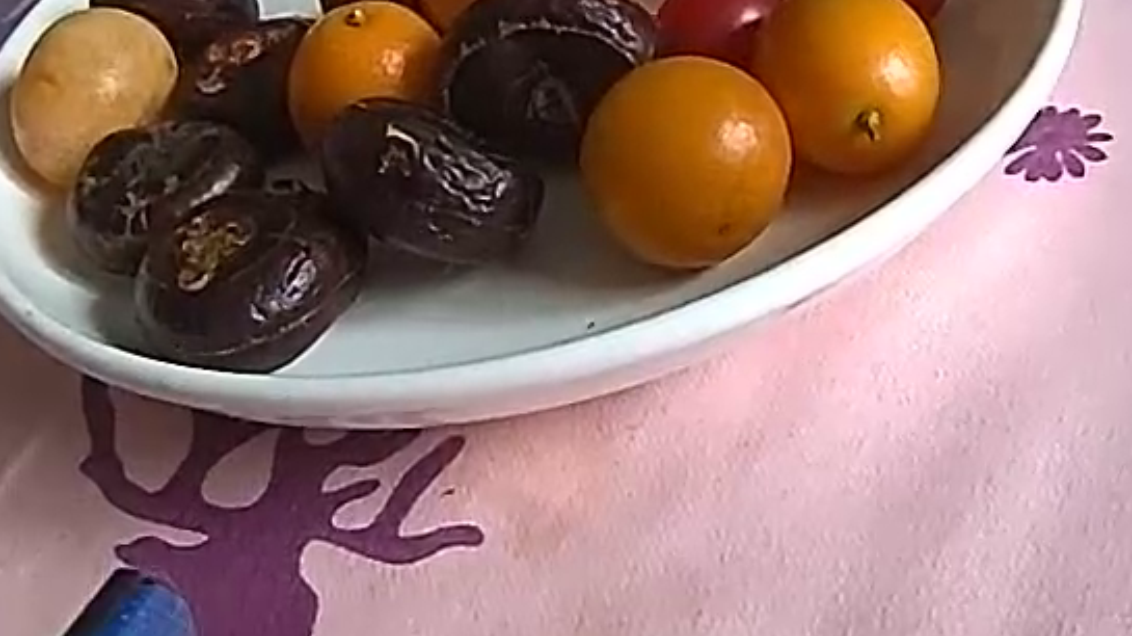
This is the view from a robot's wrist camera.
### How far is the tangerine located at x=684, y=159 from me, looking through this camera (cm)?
21.6 centimetres from the camera.

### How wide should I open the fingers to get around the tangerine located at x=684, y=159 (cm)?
3.6 centimetres, roughly.

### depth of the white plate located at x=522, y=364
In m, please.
0.182 metres from the camera.

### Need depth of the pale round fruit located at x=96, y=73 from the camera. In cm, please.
25.4 centimetres from the camera.

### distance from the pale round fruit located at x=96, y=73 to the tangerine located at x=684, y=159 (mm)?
roughly 136 millimetres

